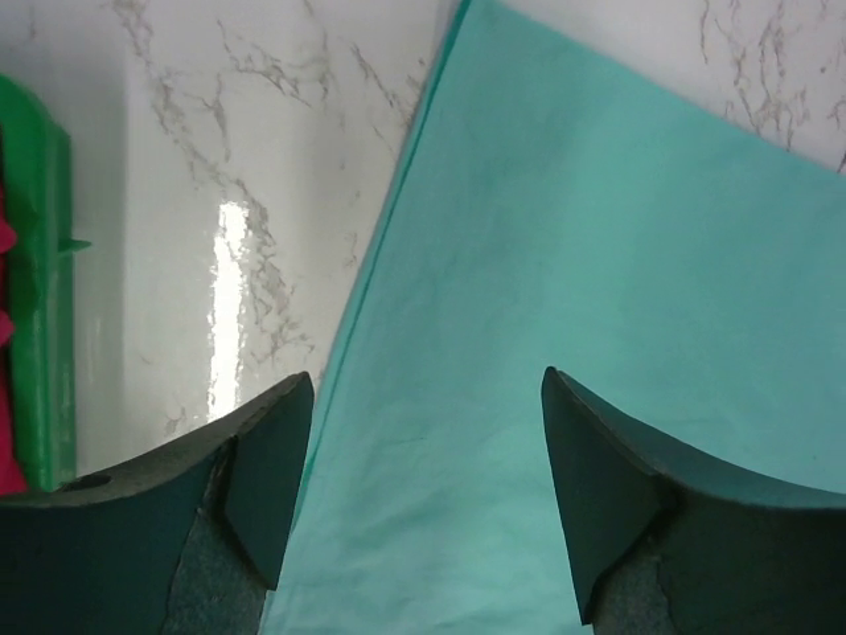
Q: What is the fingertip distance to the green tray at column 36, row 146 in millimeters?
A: roughly 157 millimeters
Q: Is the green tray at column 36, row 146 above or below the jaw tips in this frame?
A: above
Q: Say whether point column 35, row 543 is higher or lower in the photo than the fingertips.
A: lower
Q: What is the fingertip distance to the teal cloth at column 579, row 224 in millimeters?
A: roughly 177 millimeters
